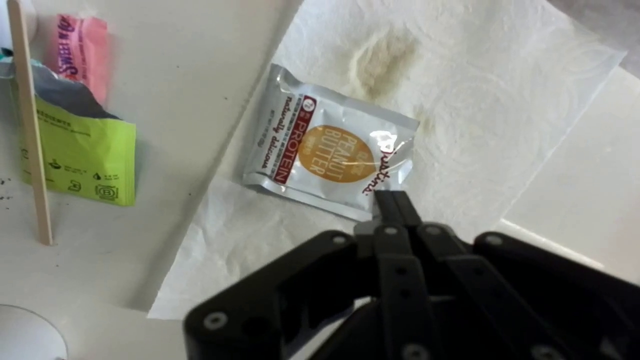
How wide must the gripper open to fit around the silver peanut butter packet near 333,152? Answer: Approximately 6.8 centimetres
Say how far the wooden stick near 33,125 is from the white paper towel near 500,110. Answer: Approximately 25.8 centimetres
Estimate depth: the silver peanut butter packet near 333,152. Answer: Approximately 21.5 centimetres
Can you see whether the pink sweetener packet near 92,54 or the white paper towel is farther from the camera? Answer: The white paper towel
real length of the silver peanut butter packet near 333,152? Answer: Approximately 9.6 centimetres
